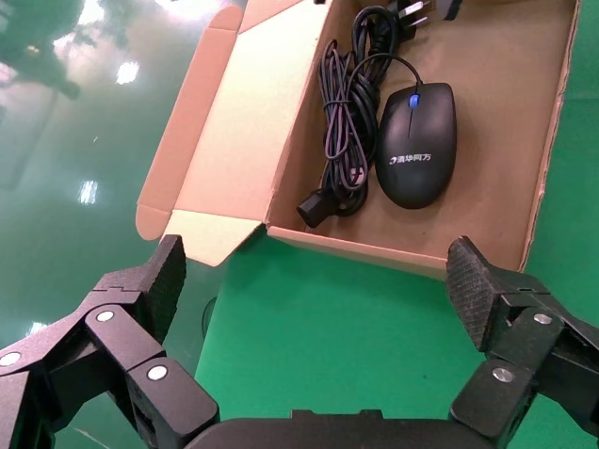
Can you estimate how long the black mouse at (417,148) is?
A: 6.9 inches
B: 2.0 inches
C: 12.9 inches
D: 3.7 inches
D
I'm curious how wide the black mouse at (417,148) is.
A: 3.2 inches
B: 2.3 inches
B
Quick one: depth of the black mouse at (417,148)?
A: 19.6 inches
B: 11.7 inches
B
